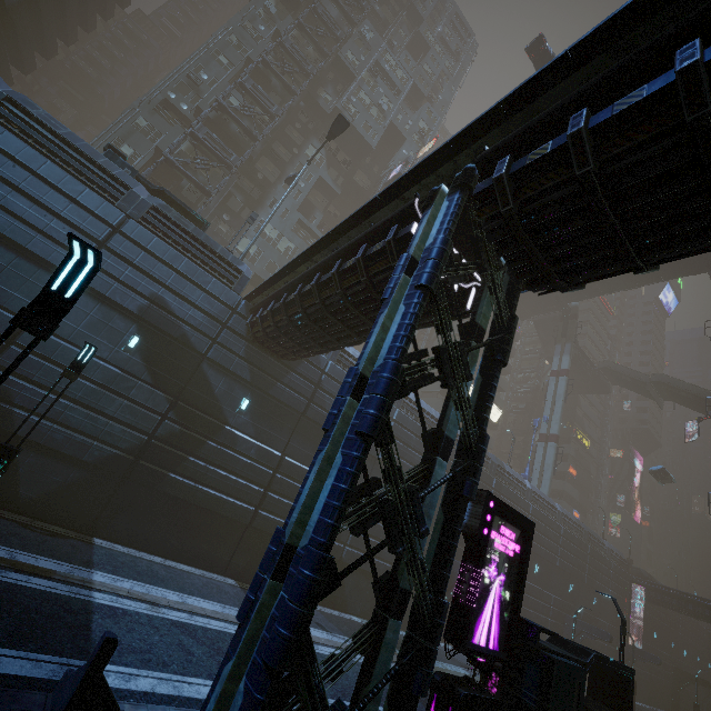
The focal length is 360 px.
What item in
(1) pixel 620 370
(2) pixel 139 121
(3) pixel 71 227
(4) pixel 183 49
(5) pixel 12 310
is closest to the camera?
(5) pixel 12 310

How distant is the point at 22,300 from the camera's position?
44.6 feet

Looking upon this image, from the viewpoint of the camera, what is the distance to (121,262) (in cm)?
1549

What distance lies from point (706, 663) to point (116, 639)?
86433 millimetres

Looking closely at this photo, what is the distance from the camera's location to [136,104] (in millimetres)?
32688

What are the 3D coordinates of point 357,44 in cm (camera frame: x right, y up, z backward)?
(20, 3707, -4244)

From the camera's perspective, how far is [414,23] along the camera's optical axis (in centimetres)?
5459

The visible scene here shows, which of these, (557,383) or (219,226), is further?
(557,383)

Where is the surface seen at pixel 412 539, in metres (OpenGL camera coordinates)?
(0.92, -2.96, -5.72)

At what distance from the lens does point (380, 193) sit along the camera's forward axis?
9828mm

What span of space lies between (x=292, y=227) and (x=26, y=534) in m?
32.6

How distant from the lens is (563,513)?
35625 mm

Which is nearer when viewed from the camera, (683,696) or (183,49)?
(683,696)

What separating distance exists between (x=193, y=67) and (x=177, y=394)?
3410cm

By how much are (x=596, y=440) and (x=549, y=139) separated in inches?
2813

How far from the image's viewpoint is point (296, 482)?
19156 millimetres

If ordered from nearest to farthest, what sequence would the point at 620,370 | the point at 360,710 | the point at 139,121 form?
the point at 360,710 → the point at 139,121 → the point at 620,370

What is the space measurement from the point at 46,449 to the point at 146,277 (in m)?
7.87

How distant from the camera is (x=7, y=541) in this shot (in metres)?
10.3

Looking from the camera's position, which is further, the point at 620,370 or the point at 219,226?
the point at 620,370

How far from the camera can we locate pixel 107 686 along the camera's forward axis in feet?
17.8

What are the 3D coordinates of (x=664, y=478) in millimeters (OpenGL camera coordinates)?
(36281, -14395, -41688)

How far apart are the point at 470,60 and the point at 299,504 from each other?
82202 millimetres
